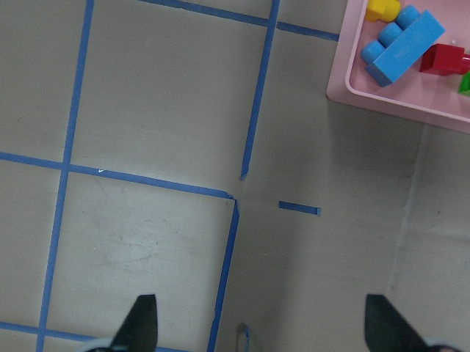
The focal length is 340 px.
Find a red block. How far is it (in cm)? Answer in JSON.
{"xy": [443, 60], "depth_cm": 43.3}
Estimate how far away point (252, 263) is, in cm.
48.4
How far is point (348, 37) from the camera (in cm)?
40.3
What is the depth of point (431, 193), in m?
0.49
